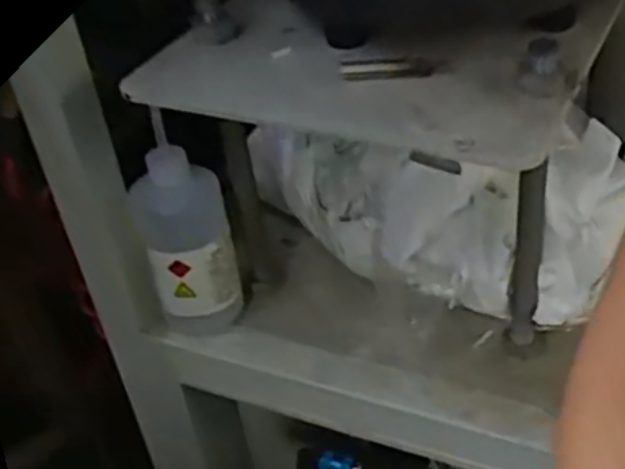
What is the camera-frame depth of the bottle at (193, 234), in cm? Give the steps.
Edges: (150, 108), (224, 328)
Physical size across the view ≈ 19.5 cm
Apparent size = √((224 − 150)² + (328 − 108)²) = 232 px
Focal length ≈ 840 px
Distance from the camera = focal length × physical size / apparent size = 840 × 19.5 / 232 = 70.6 cm
